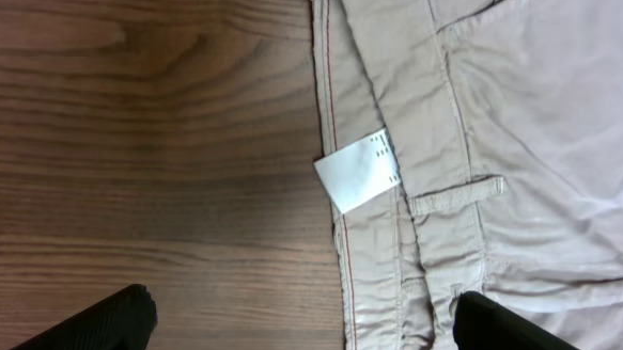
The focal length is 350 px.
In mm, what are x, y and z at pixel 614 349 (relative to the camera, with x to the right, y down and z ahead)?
(251, 145, 288)

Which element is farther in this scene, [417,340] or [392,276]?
[417,340]

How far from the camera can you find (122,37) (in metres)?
0.17

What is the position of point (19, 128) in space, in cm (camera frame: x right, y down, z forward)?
(-15.4, -2.5, 17.9)

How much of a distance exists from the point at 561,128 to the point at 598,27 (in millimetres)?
56

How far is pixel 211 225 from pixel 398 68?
14.1 cm

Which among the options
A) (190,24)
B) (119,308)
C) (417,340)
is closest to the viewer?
(119,308)

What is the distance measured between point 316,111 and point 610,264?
24.6cm

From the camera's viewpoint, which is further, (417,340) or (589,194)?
(417,340)

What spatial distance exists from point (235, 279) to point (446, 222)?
0.14 m

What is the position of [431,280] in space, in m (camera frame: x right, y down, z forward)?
(0.084, 0.074, 0.242)

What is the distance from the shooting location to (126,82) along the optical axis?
177 millimetres

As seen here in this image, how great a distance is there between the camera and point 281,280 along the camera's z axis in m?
0.23

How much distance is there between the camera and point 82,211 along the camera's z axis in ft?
0.65

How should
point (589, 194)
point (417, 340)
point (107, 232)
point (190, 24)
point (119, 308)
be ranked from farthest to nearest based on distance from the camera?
point (417, 340) > point (589, 194) > point (107, 232) > point (190, 24) > point (119, 308)

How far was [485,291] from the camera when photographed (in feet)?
0.83

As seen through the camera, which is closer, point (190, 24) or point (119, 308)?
point (119, 308)

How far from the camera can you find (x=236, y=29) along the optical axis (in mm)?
174

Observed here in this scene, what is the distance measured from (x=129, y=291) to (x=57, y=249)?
16.3 centimetres

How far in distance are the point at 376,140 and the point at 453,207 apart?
0.07 m

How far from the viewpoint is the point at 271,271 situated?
22.6 centimetres

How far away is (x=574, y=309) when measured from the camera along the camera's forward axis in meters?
0.27

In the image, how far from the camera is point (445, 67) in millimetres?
191
